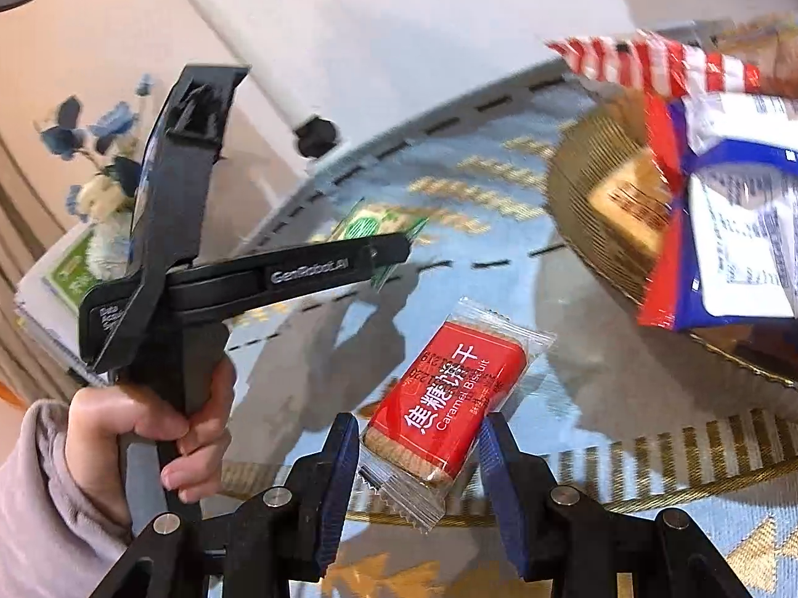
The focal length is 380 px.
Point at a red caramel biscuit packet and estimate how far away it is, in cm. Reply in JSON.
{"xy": [422, 430], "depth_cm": 12.2}
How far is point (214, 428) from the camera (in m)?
0.150
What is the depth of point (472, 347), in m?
0.134
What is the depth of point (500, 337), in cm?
13.3
